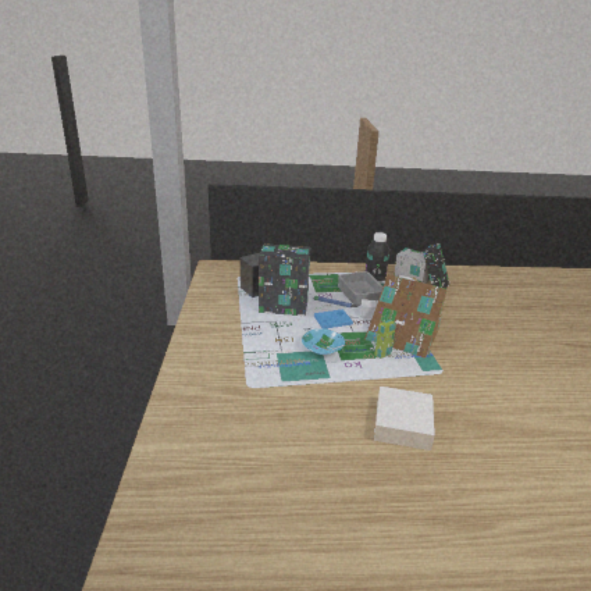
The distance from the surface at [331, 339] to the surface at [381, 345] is 0.105m.
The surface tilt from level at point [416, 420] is 0 deg.
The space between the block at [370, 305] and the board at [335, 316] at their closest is 0.027m.
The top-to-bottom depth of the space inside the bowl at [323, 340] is 0.016m.
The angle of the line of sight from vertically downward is 61 deg.
